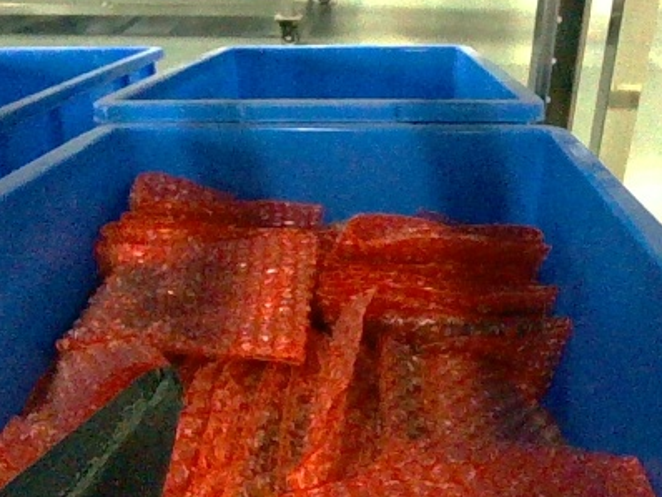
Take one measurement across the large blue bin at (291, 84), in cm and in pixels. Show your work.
Physical size ≈ 35.4 cm
Edges: (133, 84), (521, 84)
Size in the image = 521 - 133 = 388 px
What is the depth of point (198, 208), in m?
0.470
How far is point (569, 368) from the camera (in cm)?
39.5
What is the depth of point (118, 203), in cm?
48.7
